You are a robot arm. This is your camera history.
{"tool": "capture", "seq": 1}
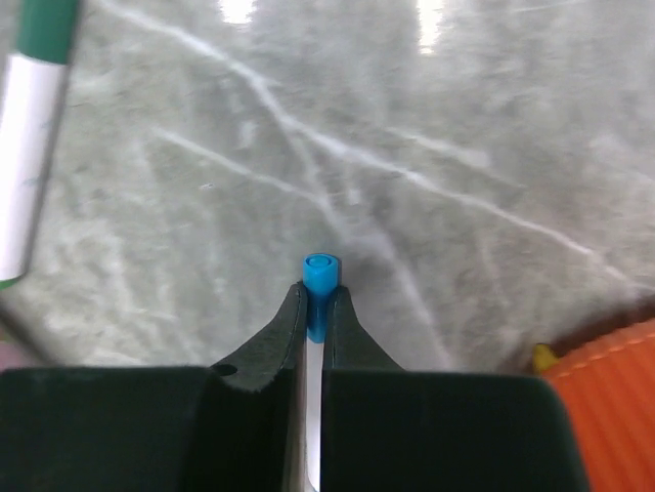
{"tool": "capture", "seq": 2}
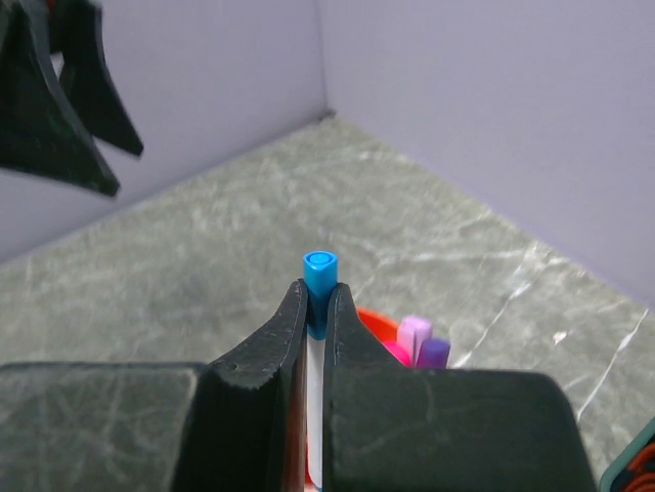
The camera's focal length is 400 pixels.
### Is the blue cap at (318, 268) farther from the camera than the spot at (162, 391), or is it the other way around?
the blue cap at (318, 268)

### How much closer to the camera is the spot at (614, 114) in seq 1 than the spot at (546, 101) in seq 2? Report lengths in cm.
27.2 centimetres

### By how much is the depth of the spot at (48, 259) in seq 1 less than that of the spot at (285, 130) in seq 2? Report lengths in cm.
58.4 centimetres

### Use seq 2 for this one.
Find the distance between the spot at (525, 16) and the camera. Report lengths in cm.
~37.0 centimetres

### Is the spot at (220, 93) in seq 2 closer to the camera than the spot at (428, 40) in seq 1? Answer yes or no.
no

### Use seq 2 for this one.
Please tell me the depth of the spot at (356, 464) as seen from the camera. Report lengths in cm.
~2.9 centimetres

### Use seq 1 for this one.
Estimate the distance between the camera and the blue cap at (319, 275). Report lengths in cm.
~13.4 centimetres

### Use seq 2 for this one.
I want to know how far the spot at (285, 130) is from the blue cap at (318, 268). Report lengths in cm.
~64.7 centimetres

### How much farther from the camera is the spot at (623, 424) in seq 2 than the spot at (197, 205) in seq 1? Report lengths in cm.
18.1 centimetres

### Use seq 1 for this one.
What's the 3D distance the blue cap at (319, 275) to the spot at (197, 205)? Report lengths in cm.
~5.0 centimetres

